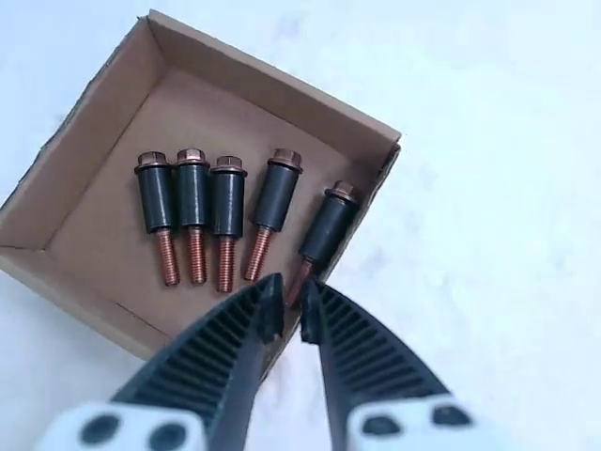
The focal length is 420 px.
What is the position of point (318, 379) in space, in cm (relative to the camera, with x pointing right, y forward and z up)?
(0.5, 22.8, -8.2)

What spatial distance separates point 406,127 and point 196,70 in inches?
5.13

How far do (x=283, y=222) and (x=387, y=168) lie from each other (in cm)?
6.3

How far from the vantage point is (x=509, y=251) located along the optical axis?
24.0cm

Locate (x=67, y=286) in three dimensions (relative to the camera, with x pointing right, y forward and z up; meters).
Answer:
(-0.125, 0.220, -0.031)

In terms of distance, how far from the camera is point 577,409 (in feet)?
0.73

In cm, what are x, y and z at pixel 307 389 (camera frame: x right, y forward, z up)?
(-0.1, 22.7, -8.8)

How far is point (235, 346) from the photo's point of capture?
0.336ft

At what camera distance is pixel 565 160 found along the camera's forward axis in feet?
0.82

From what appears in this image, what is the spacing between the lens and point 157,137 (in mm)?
256

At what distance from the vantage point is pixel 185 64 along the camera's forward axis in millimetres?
253

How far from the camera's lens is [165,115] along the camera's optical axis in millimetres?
258

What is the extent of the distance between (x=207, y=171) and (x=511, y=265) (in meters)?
0.18

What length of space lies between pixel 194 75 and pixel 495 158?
0.616 ft

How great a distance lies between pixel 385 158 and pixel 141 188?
0.438ft

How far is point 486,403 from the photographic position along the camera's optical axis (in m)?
0.22

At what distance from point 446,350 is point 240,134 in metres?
0.17

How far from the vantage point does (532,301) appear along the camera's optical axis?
0.23 meters
